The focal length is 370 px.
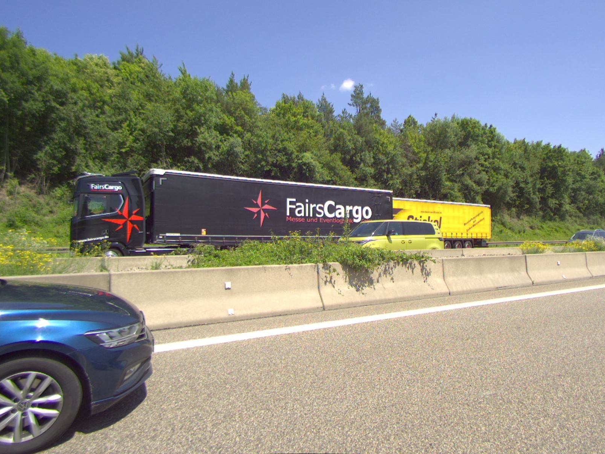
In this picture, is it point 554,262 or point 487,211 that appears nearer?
point 554,262

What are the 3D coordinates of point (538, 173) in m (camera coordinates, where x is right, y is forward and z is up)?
(43.40, 67.61, 9.46)

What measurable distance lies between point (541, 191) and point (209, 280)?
72522 millimetres

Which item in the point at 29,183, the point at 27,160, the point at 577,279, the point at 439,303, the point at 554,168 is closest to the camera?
the point at 439,303

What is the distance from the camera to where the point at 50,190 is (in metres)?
29.2

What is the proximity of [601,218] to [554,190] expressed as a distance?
2111cm

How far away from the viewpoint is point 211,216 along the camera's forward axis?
1700 centimetres

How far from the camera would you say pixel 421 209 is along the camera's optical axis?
29.4 m

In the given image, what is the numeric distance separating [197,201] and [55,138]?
19485 mm

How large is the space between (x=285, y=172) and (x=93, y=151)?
17.7 meters

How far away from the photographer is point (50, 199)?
29.1 metres

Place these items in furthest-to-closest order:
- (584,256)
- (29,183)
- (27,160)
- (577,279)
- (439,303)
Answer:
(27,160) > (29,183) > (584,256) > (577,279) > (439,303)

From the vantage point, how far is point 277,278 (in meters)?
6.65

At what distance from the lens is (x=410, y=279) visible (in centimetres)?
829

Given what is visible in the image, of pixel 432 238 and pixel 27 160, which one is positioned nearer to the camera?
pixel 432 238

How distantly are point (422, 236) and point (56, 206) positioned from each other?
90.5 feet

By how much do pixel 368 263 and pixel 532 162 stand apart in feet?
223

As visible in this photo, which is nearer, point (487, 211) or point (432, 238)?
point (432, 238)

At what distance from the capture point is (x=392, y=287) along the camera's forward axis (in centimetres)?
792

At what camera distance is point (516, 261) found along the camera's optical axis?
34.1 feet

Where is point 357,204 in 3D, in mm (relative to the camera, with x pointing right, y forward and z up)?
(3183, 21339, 1228)

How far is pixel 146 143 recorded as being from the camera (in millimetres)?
34668

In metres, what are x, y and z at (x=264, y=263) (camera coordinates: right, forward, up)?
(-0.77, 7.58, -0.70)
